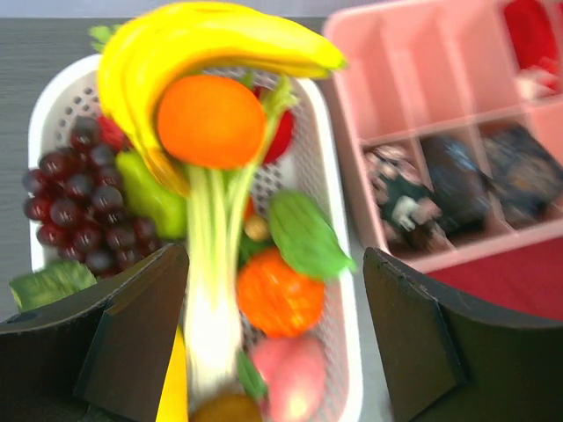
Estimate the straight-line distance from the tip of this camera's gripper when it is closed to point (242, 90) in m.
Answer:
0.133

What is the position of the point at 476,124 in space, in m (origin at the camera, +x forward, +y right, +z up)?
(0.324, 0.183, 0.084)

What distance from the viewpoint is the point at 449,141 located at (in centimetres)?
31.4

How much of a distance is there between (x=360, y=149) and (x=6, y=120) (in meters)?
0.360

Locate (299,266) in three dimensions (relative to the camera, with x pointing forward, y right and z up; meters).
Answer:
(0.250, 0.012, -0.039)

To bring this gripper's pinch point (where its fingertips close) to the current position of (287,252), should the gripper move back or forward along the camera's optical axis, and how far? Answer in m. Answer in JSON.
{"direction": "forward", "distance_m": 0.111}

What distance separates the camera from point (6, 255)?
341mm

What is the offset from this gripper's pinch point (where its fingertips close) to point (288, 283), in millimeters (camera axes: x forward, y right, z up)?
(134, 9, -40)

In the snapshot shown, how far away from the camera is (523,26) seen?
1.104 ft

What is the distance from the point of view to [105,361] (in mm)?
79

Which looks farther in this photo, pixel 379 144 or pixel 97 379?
pixel 379 144

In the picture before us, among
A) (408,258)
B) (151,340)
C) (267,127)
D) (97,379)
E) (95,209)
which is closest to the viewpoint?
(97,379)

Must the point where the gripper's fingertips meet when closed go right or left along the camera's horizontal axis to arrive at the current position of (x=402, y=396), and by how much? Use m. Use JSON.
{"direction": "right", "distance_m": 0.040}

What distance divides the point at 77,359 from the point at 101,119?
27.8 centimetres

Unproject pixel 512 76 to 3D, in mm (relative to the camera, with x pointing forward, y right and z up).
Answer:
(333, 225, 133)

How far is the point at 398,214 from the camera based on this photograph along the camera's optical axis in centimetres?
28.7

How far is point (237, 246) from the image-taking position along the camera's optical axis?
0.309m

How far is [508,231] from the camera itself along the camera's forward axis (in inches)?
12.05

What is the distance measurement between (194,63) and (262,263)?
0.161 meters

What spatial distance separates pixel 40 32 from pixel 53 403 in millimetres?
436

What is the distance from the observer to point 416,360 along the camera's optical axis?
0.094 m

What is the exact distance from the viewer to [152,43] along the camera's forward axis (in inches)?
8.54

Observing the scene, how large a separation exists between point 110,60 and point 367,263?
204mm

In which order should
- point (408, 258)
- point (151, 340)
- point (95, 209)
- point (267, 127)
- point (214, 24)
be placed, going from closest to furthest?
1. point (151, 340)
2. point (214, 24)
3. point (95, 209)
4. point (267, 127)
5. point (408, 258)

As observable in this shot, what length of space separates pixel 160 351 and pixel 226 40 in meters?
0.193

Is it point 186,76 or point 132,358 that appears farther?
point 186,76

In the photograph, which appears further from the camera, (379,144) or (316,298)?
(379,144)
